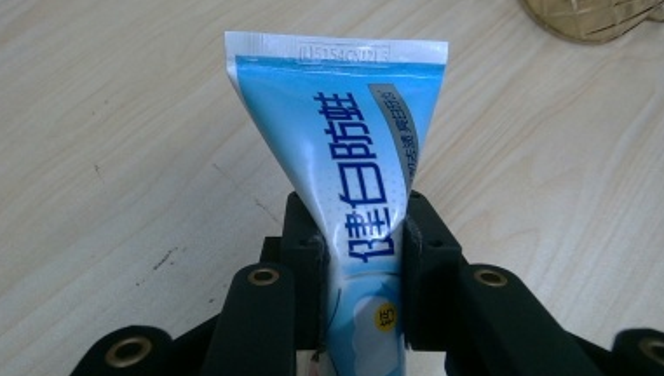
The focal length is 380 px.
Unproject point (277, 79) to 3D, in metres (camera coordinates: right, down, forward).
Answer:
(-0.013, -0.026, 0.089)

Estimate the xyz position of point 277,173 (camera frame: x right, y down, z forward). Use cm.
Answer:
(-2.5, -0.7, 17.1)

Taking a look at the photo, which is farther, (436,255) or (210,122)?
(210,122)

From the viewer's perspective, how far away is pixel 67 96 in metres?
0.174

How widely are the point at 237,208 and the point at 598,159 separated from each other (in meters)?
0.176

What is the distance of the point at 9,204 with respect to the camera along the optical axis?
0.155 metres

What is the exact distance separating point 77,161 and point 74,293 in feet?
0.190

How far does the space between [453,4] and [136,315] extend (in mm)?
223

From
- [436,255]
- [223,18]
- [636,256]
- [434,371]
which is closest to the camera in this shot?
[436,255]

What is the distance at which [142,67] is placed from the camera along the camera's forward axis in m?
0.183

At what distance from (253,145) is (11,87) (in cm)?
11.8

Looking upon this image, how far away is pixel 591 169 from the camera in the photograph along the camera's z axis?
7.35 inches

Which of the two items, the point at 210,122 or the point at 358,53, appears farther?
the point at 210,122

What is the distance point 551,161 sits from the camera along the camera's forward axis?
0.186 meters

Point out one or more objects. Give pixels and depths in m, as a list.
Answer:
- toothpaste tube [354, 169]: 0.085 m

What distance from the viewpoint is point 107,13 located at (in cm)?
19.3

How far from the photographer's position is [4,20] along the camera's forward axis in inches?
7.30

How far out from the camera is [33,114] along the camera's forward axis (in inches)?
6.68
